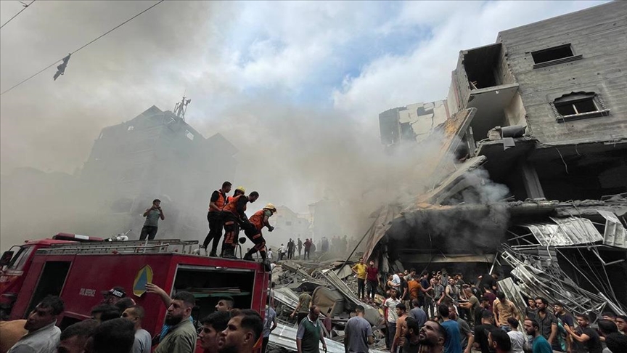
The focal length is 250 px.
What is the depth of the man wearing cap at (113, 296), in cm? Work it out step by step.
Opposite edges: (101, 302), (126, 293)
Real span ≈ 33.5 cm
Apparent span = √((126 − 101)² + (302 − 293)²) = 27 px
Depth = focal length × real span / apparent span = 250 × 33.5 / 27 = 310.2 cm
